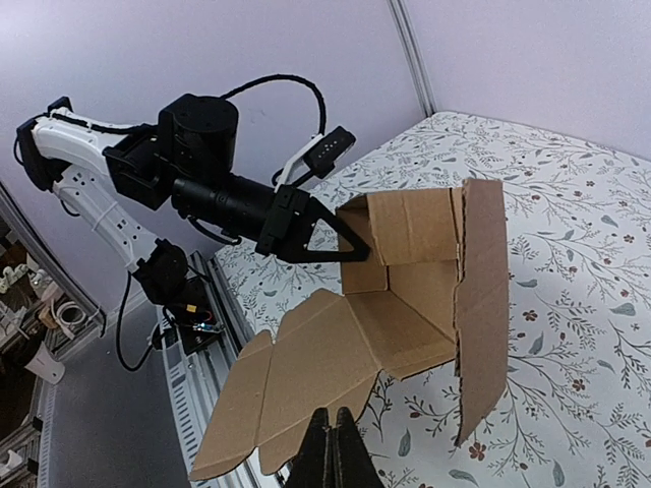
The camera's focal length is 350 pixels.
Q: Can you estimate how far the spot at (329, 234) is from the spot at (188, 159)? I need it in centimeters. No need to be exact. Reply in plain English.
A: distance from the spot at (188, 159) to the spot at (329, 234) is roughly 38 centimeters
Q: Quick check: how far is the spot at (209, 187) from the spot at (99, 372)? I need it in centimeters. No need to be exact. Reply in plain English.
A: The distance separating the spot at (209, 187) and the spot at (99, 372) is roughly 53 centimeters.
Q: nearer the camera? the spot at (428, 248) or the spot at (209, 187)
Reply in plain English.
A: Between the spot at (428, 248) and the spot at (209, 187), the one closer to the camera is the spot at (428, 248).
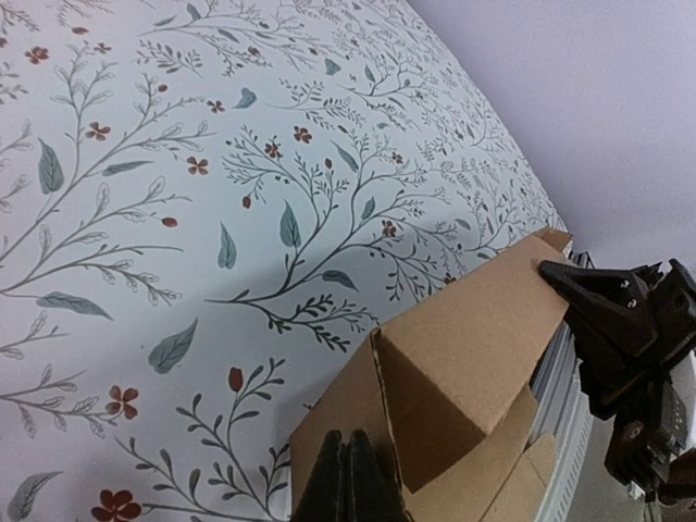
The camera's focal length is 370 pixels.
Q: Can you estimate how far the spot at (582, 36) is from the spot at (501, 108)? I need it in centimeters. No need to be exact. Reply in plain English.
A: distance from the spot at (501, 108) to the spot at (582, 36) is roughly 24 centimeters
Q: Quick check: how far is the spot at (463, 162) from the spot at (431, 476)? I need it in centimeters. No need to be exact. Reply in plain English.
A: The distance separating the spot at (463, 162) and the spot at (431, 476) is roughly 39 centimeters.
Q: nearer the camera? the spot at (402, 390) or the spot at (420, 298)
Reply in plain English.
A: Between the spot at (402, 390) and the spot at (420, 298), the one closer to the camera is the spot at (402, 390).
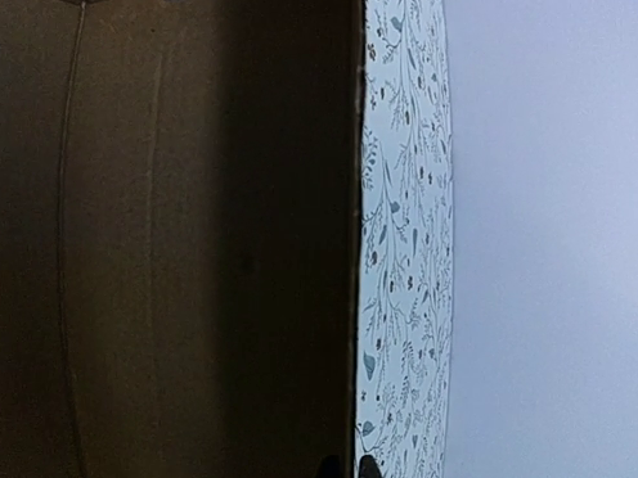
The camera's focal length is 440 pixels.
Q: Can you estimate how far the spot at (470, 282) is from the spot at (522, 129)? I need it in centimeters. No need to be exact. Reply in plain English.
A: distance from the spot at (522, 129) to the spot at (470, 282) is roughly 25 centimeters
Q: Quick check: how far is the spot at (576, 273) from the spot at (526, 120)? I need it in centimeters. No need to be exact. Reply in plain English.
A: The distance separating the spot at (576, 273) and the spot at (526, 120) is roughly 24 centimeters.
